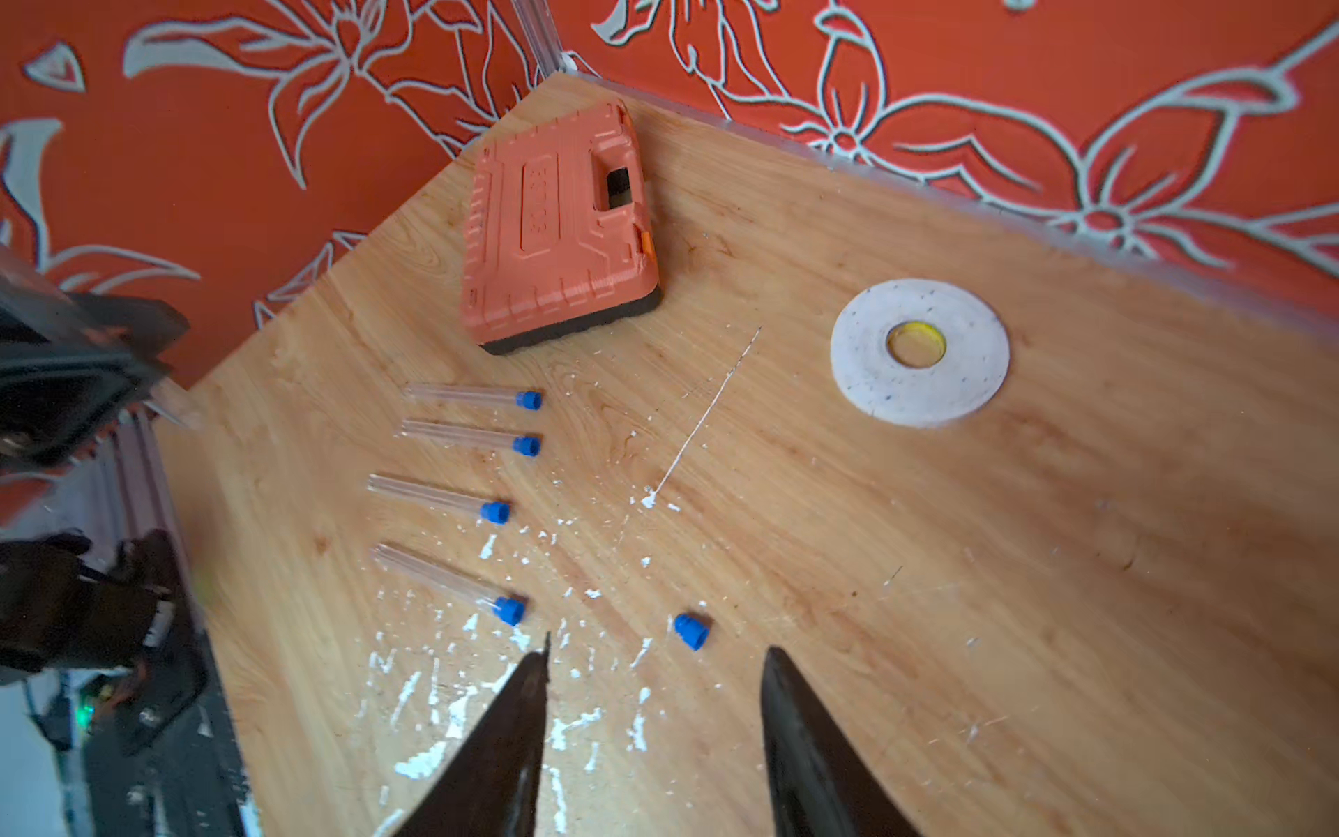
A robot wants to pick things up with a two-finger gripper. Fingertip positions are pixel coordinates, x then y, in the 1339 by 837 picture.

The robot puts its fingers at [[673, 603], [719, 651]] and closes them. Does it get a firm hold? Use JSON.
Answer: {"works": true}

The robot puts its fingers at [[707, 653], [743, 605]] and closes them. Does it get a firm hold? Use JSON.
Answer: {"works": false, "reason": "slips"}

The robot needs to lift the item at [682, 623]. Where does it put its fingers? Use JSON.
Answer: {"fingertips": [[673, 651], [712, 608]]}

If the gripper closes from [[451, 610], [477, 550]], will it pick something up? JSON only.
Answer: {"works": false, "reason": "misses"}

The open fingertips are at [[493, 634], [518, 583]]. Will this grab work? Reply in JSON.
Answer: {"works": true}

